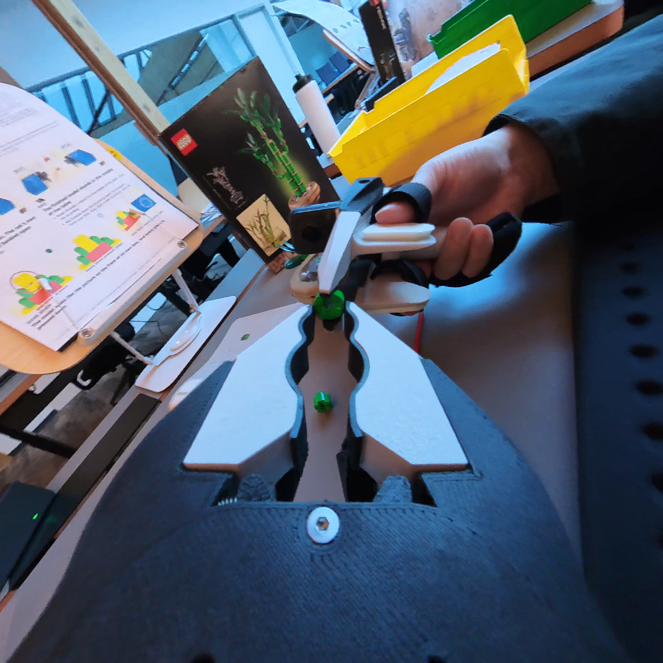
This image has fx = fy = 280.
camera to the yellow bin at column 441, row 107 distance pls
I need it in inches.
around 15.8 inches

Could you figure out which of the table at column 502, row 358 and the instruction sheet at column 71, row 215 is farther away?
the instruction sheet

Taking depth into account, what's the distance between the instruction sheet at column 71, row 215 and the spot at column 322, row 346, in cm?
around 42.3 centimetres

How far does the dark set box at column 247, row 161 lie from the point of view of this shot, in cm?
around 44.9 centimetres

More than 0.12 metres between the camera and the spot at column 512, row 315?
yes

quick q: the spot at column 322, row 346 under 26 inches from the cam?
yes

